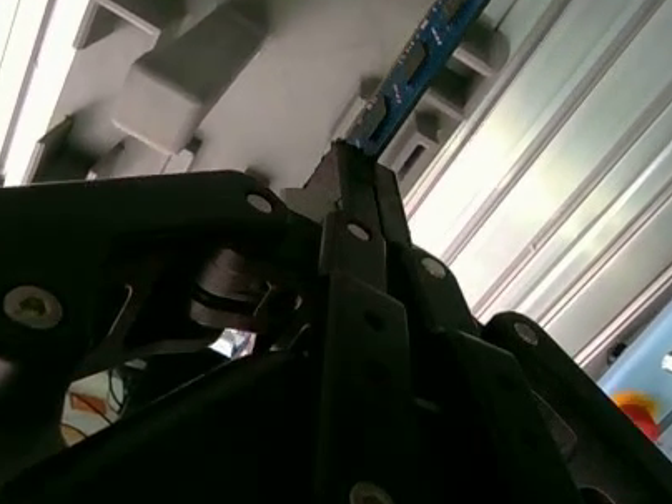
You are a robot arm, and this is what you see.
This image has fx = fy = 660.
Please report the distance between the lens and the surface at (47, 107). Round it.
39 cm
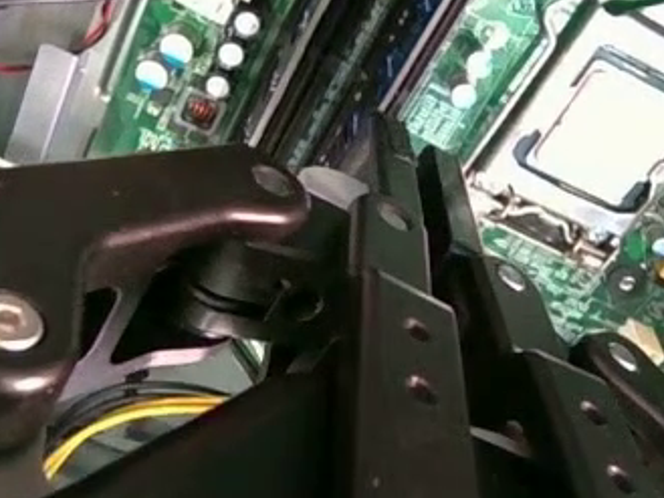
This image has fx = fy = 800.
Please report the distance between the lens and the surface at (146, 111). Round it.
21 cm
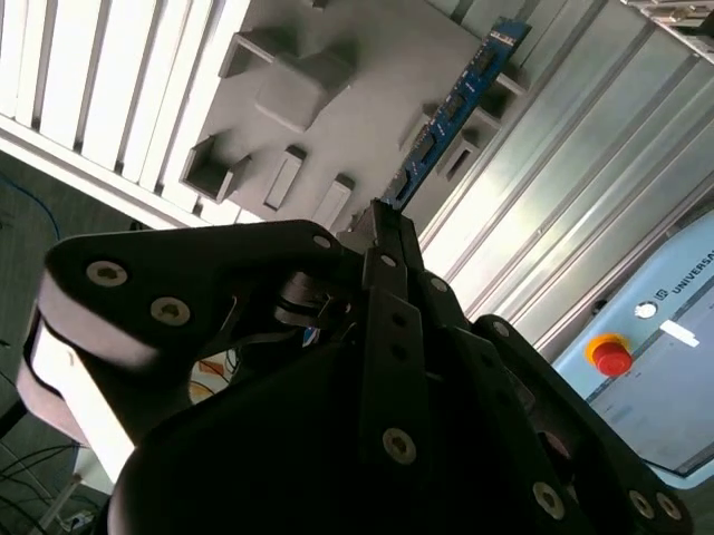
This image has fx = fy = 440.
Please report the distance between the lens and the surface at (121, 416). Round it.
7 cm
